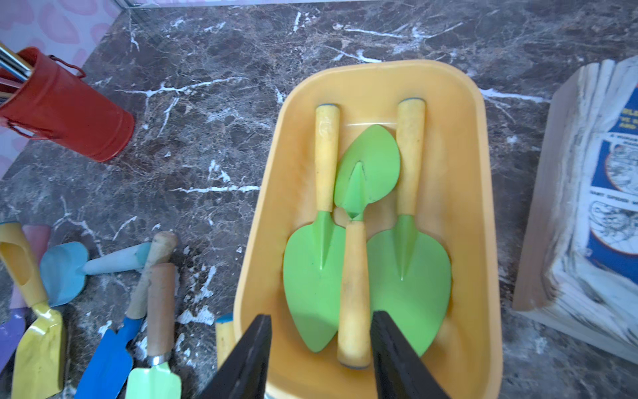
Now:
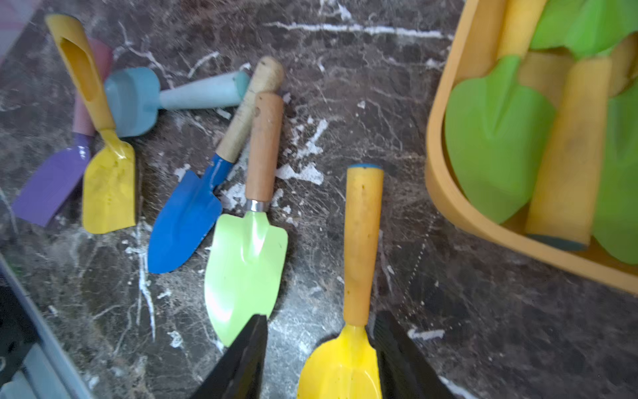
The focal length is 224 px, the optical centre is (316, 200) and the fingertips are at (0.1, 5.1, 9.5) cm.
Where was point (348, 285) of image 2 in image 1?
out of view
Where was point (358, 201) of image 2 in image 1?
[221, 351]
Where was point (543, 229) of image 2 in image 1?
[340, 357]
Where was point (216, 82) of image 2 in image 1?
[124, 256]
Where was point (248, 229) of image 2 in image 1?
[152, 382]
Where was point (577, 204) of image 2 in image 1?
[352, 336]
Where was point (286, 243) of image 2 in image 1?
[180, 392]
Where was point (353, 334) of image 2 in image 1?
out of view
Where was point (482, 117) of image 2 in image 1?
[313, 253]
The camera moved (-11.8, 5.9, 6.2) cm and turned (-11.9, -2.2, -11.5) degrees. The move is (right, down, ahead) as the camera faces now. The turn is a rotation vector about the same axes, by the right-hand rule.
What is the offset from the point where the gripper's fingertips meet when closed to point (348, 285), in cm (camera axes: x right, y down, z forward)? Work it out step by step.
Same point in image 1: out of view, so can't triangulate
Depth ≈ 15.5 cm
Right of the camera ≈ 2.2 cm
Down from the camera ≈ 5.5 cm
Offset = (right, down, depth) - fingertips = (2.2, 5.5, 15.5) - (0.1, 5.1, 9.5) = (2.1, 0.4, 6.0) cm
Between the fingers? no
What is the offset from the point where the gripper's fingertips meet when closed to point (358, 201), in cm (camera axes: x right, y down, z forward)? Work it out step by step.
Same point in image 1: (221, 351)
Lens distortion: small
With the camera's turn undone = (221, 351) rotated by (11.9, 2.2, 11.5) degrees = (219, 272)
Disparity in x = 219 - 358 = -139 px
Pixels from centre = 219 - 316 = -97 px
Depth = (focal length · move right - pixels from centre · move ahead) / disparity = (224 · (-11.8) - (-97) · 6.2) / (-139) = (-2643.2 - (-601.4)) / (-139) = -2041.8 / (-139) = 14.7 cm
Right of the camera = (x - centre x) · depth / focal length = (358 - 316) · 14.7 / 224 = 2.8 cm
Down from the camera = (y - centre y) · depth / focal length = (201 - 200) · 14.7 / 224 = 0.1 cm
Offset = (right, down, depth) - fingertips = (2.8, 0.1, 14.7) - (0.1, 5.1, 9.5) = (2.7, -5.0, 5.2) cm
Between the fingers? no
